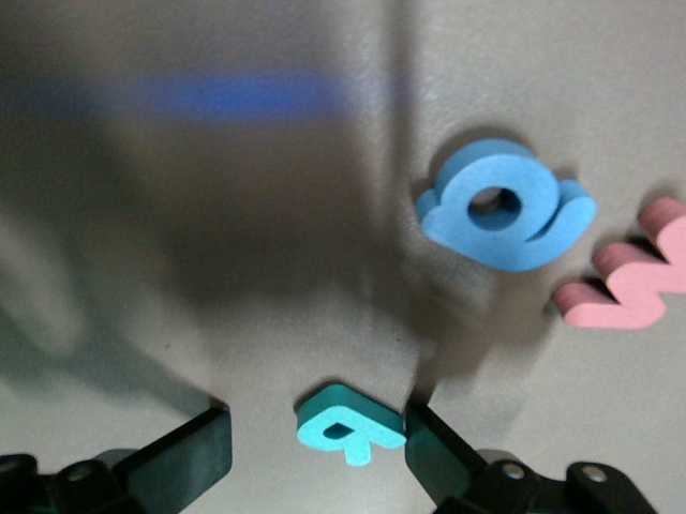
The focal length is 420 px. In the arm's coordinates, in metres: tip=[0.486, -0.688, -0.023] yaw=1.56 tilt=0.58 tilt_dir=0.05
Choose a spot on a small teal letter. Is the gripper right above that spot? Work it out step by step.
Small teal letter: pixel (351, 425)
Spot straight below the gripper: (320, 418)
Offset right in the image: about 0.012 m
Offset up in the image: about 0.031 m
Image right, in the arm's axes = (cos(yaw), sin(yaw)) = (cos(1.56), sin(1.56)) = (0.011, 1.000)
Image up, in the arm's axes = (-sin(yaw), cos(yaw)) = (-1.000, 0.011)
Move = offset right * image right + offset up * image up = 0.012 * (0.011, 1.000) + 0.031 * (-1.000, 0.011) = (-0.031, 0.012) m
Target = tip + move = (0.486, -0.688) + (-0.031, 0.012) = (0.455, -0.676) m
Distance to move = sqrt((-0.031)^2 + 0.012^2) = 0.033 m
Lined up (within 0.02 m)? 0.033 >= 0.02, so no
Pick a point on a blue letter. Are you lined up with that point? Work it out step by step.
Blue letter: pixel (504, 202)
Spot straight below the gripper: (320, 418)
Offset right in the image: about 0.045 m
Offset up in the image: about 0.105 m
Image right, in the arm's axes = (cos(yaw), sin(yaw)) = (cos(1.56), sin(1.56)) = (0.011, 1.000)
Image up, in the arm's axes = (-sin(yaw), cos(yaw)) = (-1.000, 0.011)
Move = offset right * image right + offset up * image up = 0.045 * (0.011, 1.000) + 0.105 * (-1.000, 0.011) = (-0.105, 0.046) m
Target = tip + move = (0.486, -0.688) + (-0.105, 0.046) = (0.381, -0.642) m
Distance to move = sqrt((-0.105)^2 + 0.046^2) = 0.115 m
Lined up (within 0.02 m)? 0.115 >= 0.02, so no
